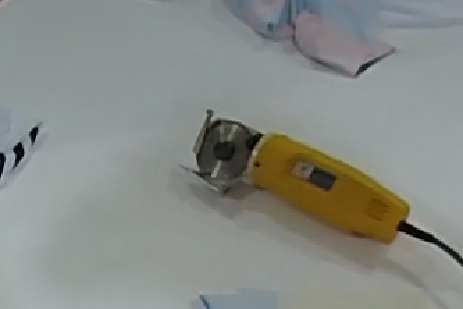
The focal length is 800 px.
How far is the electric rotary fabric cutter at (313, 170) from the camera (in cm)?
85.6
